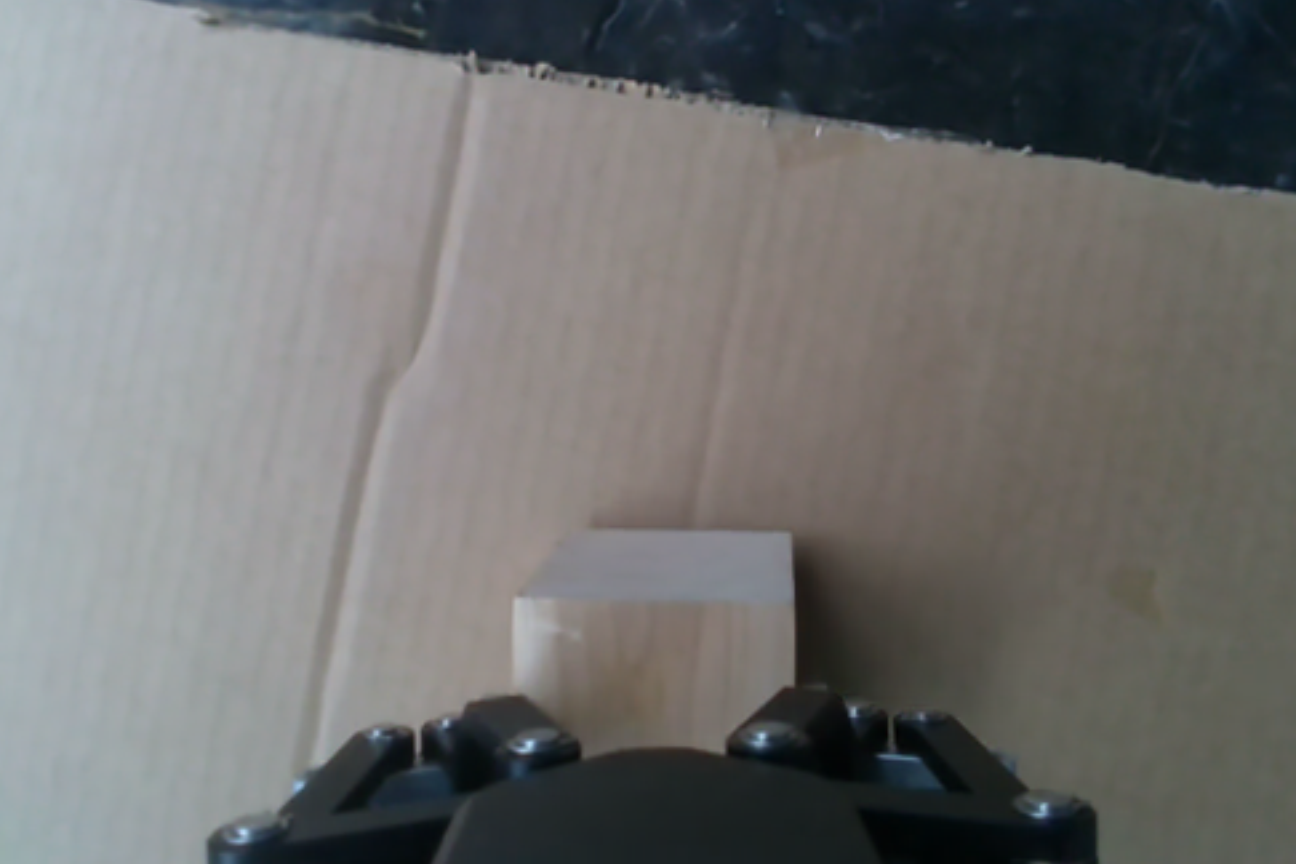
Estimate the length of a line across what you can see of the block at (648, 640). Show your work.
Physical size ~ 4.3 cm
Endpoints: (513, 640), (793, 640)
Size in the image = 793 - 513 = 280 px
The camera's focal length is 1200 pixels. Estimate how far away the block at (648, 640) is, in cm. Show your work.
Distance = focal length * physical size / size in the image = 1200 * 4.3 / 280 = 18.4 cm
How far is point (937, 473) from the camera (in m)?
0.31
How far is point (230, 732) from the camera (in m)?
0.32
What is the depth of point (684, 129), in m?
0.31
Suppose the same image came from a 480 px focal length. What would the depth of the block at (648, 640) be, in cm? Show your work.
Distance = focal length * physical size / size in the image = 480 * 4.3 / 280 = 7.4 cm
